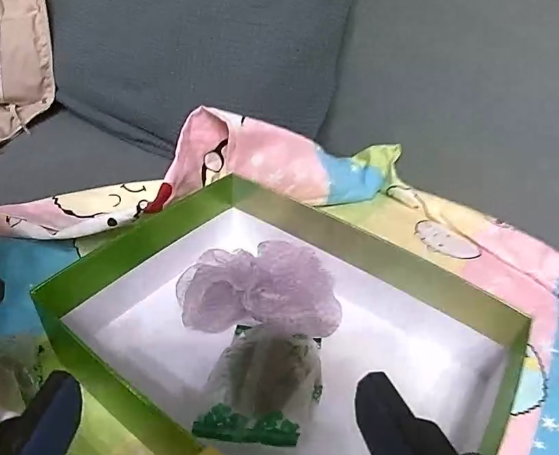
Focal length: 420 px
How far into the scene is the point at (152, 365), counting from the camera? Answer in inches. Roughly 11.0 in.
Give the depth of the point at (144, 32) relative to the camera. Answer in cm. The point at (144, 32) sits about 45.6 cm away.
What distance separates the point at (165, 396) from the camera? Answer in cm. The depth is 26.0 cm.
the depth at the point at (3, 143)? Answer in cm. Its depth is about 50.7 cm.
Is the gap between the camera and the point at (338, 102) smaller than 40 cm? No.
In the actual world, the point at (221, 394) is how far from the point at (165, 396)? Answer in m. roughly 0.064 m
